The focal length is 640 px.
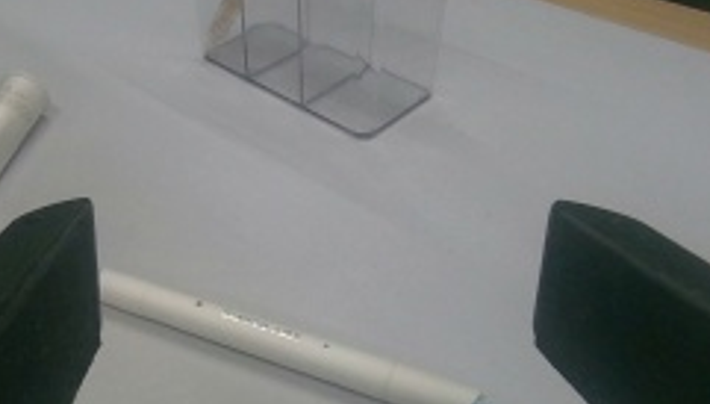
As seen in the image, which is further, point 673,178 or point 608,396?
point 673,178

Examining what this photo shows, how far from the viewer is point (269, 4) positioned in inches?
12.15

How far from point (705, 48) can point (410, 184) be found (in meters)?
0.252

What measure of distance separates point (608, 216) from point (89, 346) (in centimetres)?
7.4

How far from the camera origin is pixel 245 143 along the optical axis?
31.3cm

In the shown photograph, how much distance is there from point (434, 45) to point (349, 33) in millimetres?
57

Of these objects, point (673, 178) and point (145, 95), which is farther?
point (145, 95)

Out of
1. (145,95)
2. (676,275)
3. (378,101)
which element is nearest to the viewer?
(676,275)

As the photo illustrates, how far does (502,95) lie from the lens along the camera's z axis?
1.162 ft

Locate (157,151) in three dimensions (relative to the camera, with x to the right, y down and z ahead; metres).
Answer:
(-0.097, -0.025, 0.303)

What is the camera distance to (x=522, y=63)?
37.9 centimetres

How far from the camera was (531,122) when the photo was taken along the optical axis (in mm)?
336

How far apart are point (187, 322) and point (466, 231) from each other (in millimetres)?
120

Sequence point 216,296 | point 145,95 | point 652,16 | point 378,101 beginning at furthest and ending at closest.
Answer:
point 652,16
point 145,95
point 378,101
point 216,296

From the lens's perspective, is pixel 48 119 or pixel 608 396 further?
pixel 48 119

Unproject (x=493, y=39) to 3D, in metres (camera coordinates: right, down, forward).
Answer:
(0.080, -0.097, 0.400)

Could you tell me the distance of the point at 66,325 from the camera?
0.076m

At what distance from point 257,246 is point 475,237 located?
8.9cm

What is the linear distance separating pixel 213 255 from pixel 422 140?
0.401 ft

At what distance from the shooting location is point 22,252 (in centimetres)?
7.3

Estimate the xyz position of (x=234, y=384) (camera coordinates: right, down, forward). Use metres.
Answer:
(-0.041, 0.061, 0.211)

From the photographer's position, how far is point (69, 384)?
0.077m

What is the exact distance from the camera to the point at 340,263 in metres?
0.256
